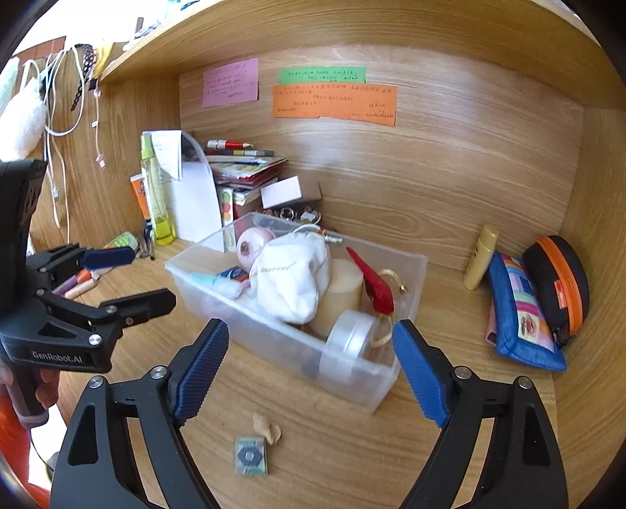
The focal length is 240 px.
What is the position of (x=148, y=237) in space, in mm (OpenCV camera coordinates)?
(-339, -48, 426)

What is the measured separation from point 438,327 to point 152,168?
510 mm

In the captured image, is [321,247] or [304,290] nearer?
[304,290]

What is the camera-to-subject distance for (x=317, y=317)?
0.24 metres

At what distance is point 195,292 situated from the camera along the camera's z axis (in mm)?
235

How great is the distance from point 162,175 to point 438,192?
478 mm

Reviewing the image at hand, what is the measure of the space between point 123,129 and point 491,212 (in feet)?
2.23

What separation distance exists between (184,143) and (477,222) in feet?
1.51

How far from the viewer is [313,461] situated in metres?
0.15

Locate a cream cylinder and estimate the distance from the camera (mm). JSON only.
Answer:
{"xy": [344, 289], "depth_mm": 224}

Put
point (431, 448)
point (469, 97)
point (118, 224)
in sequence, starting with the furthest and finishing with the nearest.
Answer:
point (118, 224)
point (469, 97)
point (431, 448)

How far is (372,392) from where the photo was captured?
0.534 ft

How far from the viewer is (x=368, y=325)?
186 millimetres

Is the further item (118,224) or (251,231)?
(118,224)

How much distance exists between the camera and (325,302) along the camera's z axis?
22.9 cm

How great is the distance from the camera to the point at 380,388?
153 mm

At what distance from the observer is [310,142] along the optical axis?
1.219 ft

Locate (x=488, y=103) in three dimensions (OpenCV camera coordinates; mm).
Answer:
(251, -219, 213)
